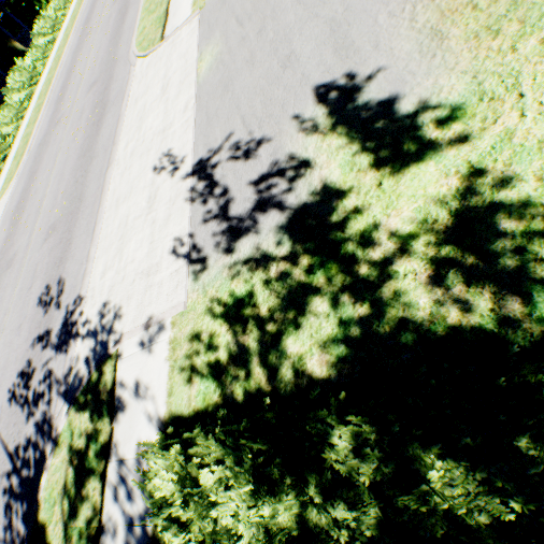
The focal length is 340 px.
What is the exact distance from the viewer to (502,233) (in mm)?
3395

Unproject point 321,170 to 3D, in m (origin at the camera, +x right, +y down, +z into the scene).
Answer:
(0.73, -1.48, 5.16)

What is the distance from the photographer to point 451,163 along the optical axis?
4.02 m

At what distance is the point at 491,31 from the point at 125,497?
25.5 ft

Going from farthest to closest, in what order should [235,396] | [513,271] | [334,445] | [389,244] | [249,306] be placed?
[249,306] → [235,396] → [389,244] → [513,271] → [334,445]

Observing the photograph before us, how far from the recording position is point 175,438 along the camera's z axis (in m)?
4.17

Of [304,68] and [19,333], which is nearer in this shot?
[304,68]

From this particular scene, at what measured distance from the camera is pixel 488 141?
152 inches

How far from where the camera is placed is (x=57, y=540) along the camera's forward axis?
5.09 m

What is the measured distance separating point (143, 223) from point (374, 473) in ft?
22.0

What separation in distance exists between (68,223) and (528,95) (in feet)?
36.7

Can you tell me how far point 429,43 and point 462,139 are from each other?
73.0 inches

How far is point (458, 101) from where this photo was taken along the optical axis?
430 centimetres

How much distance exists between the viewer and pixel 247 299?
16.3 ft

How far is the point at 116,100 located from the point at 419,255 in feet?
41.4

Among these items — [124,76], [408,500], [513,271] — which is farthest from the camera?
[124,76]

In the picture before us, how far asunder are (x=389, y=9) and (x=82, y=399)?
27.9 ft

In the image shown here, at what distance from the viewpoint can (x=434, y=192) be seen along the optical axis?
13.1ft

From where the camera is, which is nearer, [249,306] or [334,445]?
[334,445]

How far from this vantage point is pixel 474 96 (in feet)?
13.8

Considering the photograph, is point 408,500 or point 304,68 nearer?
point 408,500

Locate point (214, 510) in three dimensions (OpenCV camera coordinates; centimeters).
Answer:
(-52, 213, 296)

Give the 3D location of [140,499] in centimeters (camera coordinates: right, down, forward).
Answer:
(-179, 309, 448)
